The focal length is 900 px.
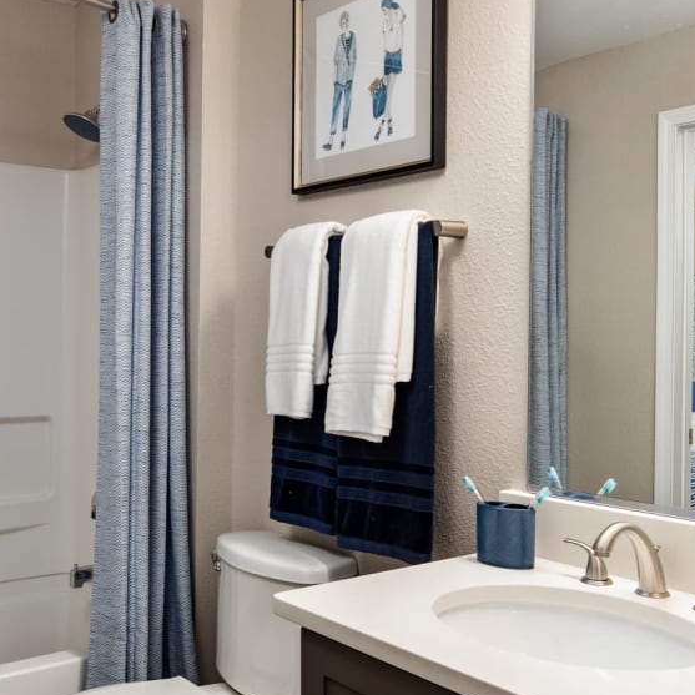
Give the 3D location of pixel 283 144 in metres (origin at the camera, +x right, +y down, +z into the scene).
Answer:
(-0.17, -0.52, 2.37)

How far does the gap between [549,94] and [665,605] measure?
936mm

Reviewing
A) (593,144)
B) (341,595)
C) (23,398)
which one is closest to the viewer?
(341,595)

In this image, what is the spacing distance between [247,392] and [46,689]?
3.09ft

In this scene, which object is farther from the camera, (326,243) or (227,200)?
(227,200)

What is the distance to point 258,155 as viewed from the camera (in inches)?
97.3

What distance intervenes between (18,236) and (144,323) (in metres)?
0.88

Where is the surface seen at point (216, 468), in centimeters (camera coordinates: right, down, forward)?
(-36, 34, 247)

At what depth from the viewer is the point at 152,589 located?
233 centimetres

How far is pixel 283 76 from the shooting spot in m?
2.39

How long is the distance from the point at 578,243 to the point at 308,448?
76cm

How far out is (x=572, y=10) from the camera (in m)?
1.70

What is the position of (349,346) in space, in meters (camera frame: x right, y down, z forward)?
(0.00, 0.00, 1.85)

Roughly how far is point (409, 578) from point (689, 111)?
2.92 feet

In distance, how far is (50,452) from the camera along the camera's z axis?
3.01 m

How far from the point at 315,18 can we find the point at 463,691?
1712 mm

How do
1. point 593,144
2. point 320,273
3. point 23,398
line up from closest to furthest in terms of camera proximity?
point 593,144, point 320,273, point 23,398

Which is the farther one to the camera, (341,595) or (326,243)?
(326,243)

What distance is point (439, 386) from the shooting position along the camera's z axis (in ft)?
6.25

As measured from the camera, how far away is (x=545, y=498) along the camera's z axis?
166cm

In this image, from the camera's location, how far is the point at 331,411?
1.86 metres

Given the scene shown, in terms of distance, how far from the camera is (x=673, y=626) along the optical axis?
1311mm

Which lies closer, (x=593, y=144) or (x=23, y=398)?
(x=593, y=144)
